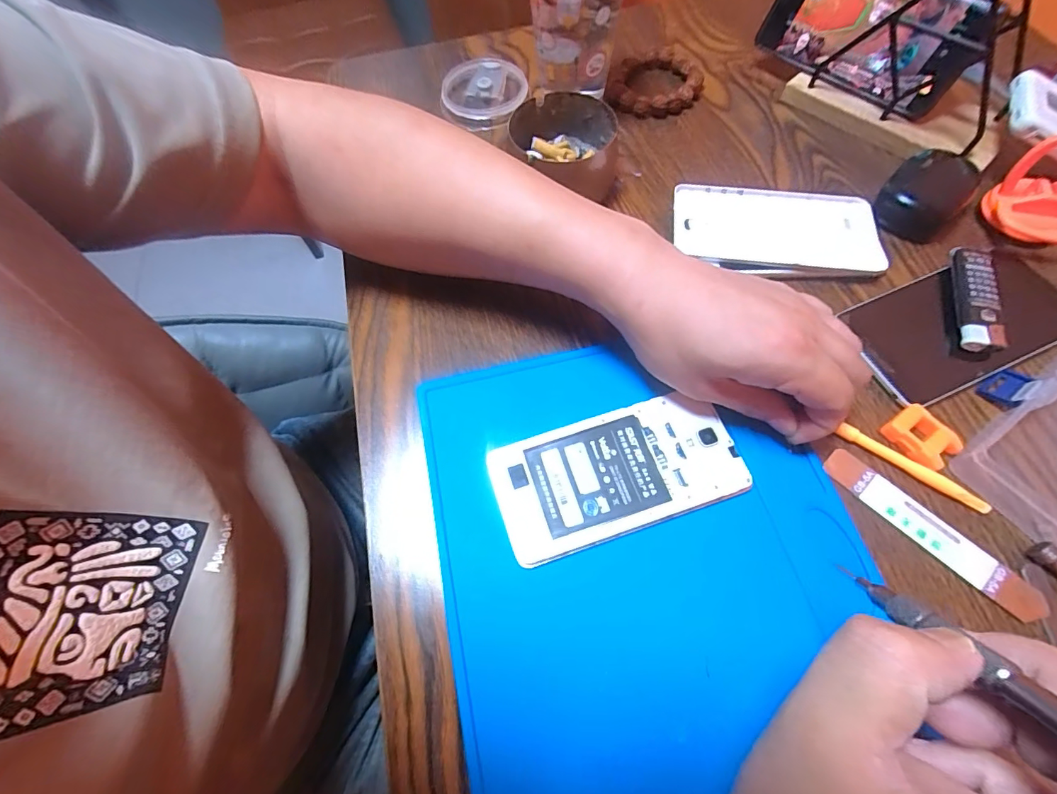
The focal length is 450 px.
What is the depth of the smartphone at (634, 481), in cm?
26.5
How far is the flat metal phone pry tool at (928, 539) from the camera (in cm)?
25.1
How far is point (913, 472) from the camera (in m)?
0.261
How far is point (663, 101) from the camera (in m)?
0.418
